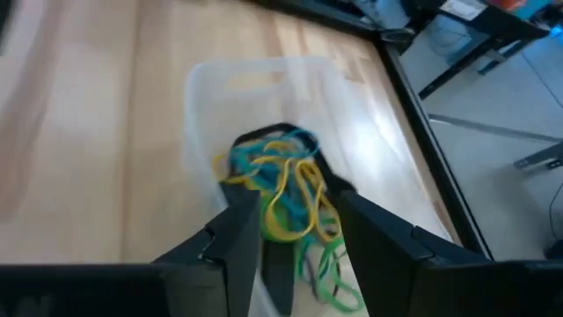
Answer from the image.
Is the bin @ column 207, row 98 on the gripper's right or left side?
Looks like left.

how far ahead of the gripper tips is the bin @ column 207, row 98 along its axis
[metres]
Estimated 0.177 metres.

